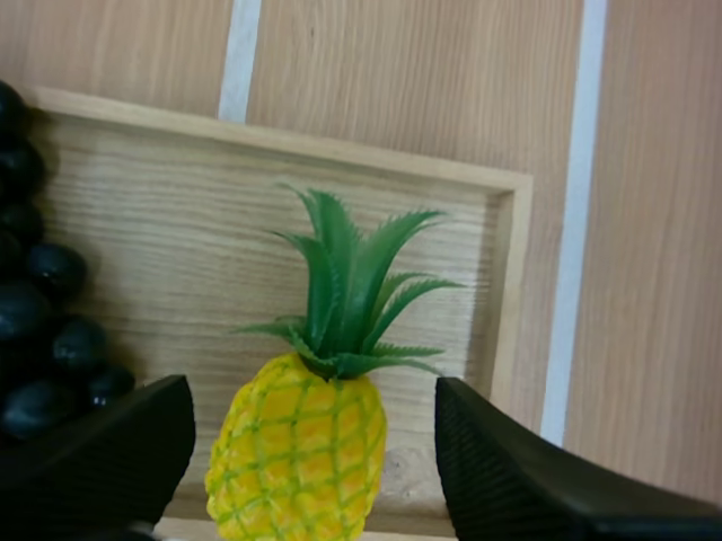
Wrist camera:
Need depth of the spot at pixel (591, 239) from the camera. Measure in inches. 8.2 in
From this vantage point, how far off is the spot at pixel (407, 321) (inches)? 7.5 in
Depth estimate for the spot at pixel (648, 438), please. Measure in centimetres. 21.2 cm
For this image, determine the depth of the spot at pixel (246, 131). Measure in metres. 0.168 m
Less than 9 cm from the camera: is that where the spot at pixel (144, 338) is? No
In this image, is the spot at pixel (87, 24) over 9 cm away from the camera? Yes
